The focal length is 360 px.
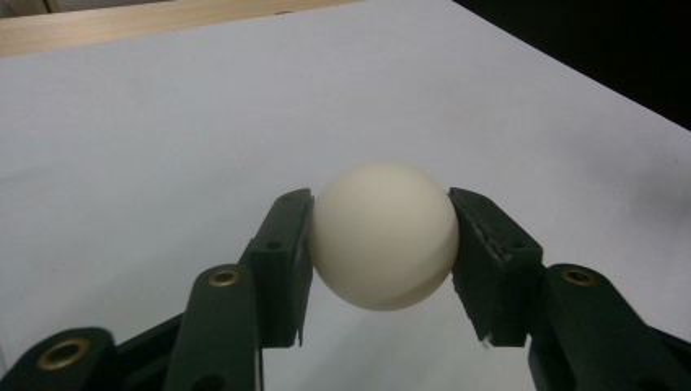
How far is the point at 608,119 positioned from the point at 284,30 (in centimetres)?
36.5

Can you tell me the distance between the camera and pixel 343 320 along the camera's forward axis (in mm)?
183

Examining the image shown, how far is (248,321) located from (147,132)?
22.4 cm

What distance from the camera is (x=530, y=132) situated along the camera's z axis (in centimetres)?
33.6

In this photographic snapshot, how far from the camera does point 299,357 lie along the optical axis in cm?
16.7

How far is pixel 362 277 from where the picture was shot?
78mm

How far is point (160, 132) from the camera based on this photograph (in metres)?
0.239

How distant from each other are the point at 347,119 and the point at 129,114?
159 mm

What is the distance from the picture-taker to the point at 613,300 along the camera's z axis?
60mm

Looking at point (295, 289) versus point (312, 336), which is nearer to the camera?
point (295, 289)

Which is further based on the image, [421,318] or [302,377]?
[421,318]

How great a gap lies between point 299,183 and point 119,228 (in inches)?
4.15

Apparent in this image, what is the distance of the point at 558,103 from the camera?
386 mm

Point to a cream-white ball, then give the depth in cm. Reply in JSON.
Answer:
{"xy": [383, 235], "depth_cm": 6.9}

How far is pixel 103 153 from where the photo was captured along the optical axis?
0.218 m

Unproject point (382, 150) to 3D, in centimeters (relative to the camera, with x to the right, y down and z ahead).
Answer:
(2.8, -3.5, 27.5)

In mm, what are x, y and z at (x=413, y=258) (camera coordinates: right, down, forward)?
(14, 13, 73)
